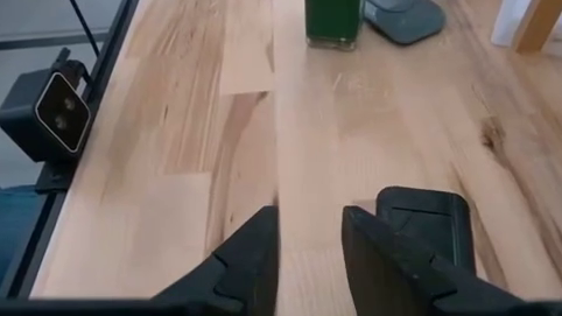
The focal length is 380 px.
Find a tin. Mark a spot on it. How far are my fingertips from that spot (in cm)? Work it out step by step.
Where the fingertips would meet: at (314, 223), depth ≈ 10.9 cm
Tin: at (431, 225), depth ≈ 12.7 cm
Forward = object depth − fingertip depth = 12.7 − 10.9 = 1.8 cm
Right of the fingertips ≈ 4.1 cm
Down from the fingertips ≈ 0.4 cm
Straight-line distance = √(forward² + right² + down²) = √(1.8² + 4.1² + 0.4²) = 4.5 cm
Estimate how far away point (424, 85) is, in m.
0.284
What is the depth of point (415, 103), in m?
0.274
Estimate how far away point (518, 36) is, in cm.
28.2
